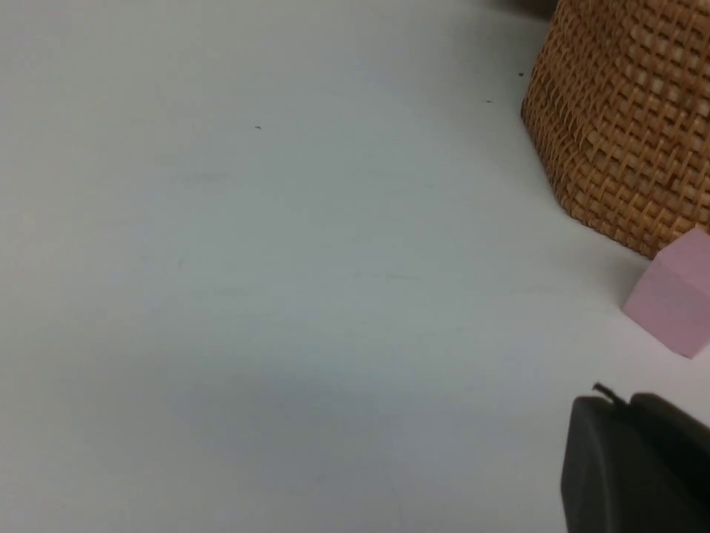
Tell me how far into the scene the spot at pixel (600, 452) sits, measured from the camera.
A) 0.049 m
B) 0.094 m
B
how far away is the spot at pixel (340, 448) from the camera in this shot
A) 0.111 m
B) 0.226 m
B
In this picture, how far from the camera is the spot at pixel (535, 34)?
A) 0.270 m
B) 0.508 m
B
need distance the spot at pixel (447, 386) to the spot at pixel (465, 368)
0.013 m
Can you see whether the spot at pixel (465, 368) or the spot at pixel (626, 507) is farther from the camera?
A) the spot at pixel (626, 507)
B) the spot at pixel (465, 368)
B
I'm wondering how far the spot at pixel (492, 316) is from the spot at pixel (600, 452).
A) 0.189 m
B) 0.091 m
A
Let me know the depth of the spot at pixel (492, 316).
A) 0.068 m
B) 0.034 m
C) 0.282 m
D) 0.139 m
C
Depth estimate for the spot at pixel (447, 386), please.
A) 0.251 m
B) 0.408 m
A
